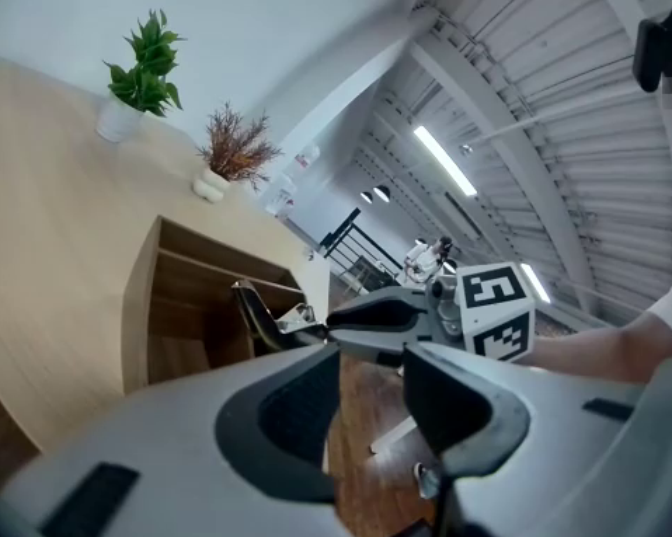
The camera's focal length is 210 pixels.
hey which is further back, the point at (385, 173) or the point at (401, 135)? the point at (385, 173)
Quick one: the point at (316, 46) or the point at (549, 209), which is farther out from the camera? the point at (549, 209)
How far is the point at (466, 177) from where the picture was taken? 214 cm
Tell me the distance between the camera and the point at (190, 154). 69 cm
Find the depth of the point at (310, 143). 198 cm
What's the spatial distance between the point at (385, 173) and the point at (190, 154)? 380 cm
